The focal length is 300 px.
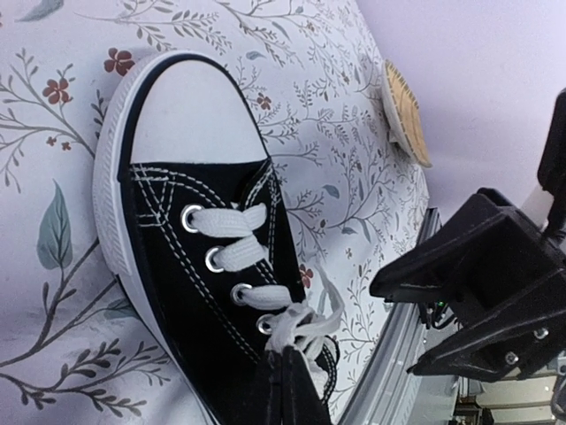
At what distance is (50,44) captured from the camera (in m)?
0.091

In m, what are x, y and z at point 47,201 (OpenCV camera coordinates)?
(-0.086, -0.003, 0.088)

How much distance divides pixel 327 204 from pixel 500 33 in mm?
548

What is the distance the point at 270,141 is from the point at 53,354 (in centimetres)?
17.1

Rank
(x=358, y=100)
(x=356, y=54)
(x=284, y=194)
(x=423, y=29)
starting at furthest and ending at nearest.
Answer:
1. (x=423, y=29)
2. (x=356, y=54)
3. (x=358, y=100)
4. (x=284, y=194)

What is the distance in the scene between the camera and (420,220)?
0.482 m

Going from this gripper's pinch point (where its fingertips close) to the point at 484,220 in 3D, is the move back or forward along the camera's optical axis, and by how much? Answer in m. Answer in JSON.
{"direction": "forward", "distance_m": 0.031}

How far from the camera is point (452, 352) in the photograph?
8.4 cm

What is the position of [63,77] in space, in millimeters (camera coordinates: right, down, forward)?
(-92, -55, 96)

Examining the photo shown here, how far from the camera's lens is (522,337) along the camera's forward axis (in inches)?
3.98

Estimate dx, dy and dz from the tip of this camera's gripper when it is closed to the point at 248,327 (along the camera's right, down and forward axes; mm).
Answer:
(-13, -6, 15)

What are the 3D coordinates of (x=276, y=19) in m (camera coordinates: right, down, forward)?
(-0.004, -0.171, 0.237)

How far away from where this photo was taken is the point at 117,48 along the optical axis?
0.118 metres

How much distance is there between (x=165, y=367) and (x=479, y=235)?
0.155m

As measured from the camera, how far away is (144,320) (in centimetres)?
9.7

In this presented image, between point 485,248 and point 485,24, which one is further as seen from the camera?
point 485,24

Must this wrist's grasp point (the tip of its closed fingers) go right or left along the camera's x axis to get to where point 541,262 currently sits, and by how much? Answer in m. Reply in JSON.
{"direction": "right", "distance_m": 0.122}

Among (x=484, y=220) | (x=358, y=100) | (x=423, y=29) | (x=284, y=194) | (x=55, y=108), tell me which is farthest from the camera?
(x=423, y=29)

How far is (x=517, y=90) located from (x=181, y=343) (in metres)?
0.676

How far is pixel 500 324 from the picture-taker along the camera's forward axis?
8.6 centimetres

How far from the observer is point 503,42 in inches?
16.43

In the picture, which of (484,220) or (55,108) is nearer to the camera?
(55,108)

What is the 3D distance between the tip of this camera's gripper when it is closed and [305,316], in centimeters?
2.2

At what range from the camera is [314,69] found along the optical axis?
0.273 m

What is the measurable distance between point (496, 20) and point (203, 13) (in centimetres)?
58.1

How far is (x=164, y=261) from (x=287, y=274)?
0.071m
